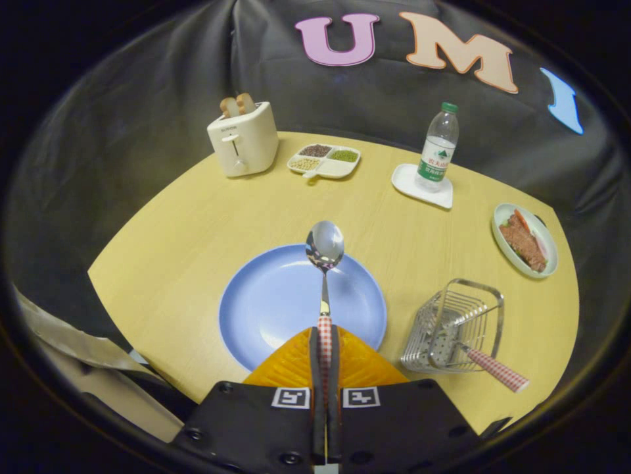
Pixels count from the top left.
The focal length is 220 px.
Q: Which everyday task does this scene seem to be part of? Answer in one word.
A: serving
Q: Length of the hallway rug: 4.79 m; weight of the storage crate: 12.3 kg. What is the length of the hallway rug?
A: 4.79 m
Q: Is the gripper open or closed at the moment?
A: closed, on a utensil's handle
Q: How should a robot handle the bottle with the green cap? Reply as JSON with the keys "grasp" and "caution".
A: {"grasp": "around the middle of the body, keeping it upright", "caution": "use a gentle grip, as the thin plastic can dent and the bottle can tip over"}
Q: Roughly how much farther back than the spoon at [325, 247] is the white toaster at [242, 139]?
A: About 19.4 centimeters.
